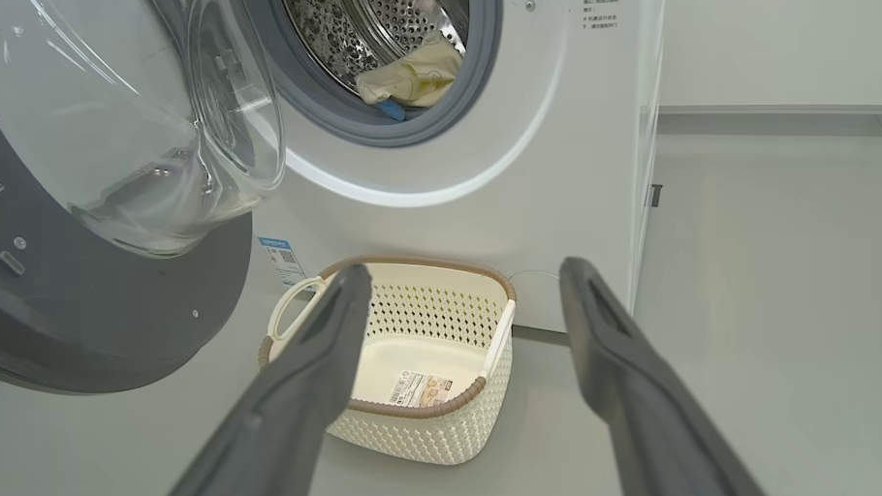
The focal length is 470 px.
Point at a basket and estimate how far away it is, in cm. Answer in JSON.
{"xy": [418, 419], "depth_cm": 43.0}
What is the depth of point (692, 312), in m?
0.636
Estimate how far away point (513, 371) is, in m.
0.609
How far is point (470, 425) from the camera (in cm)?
46.1
